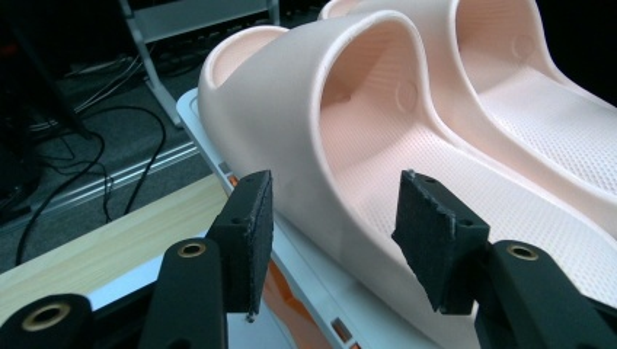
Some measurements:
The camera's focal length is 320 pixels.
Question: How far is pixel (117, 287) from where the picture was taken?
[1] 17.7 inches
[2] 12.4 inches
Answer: 2

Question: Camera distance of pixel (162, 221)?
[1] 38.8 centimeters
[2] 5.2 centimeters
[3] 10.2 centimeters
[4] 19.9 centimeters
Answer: 1

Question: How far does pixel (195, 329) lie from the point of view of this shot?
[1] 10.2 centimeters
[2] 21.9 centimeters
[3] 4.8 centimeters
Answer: 3

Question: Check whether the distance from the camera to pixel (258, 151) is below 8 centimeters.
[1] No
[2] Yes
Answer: 1

